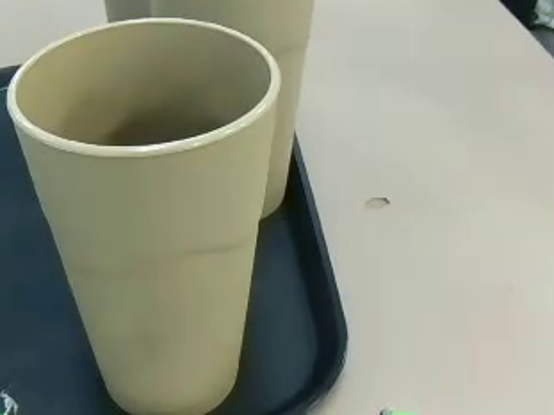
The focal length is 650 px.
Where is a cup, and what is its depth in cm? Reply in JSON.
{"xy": [143, 118], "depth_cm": 25.7}
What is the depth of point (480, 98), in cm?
48.0
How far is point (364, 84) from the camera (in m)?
0.497
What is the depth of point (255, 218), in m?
0.217
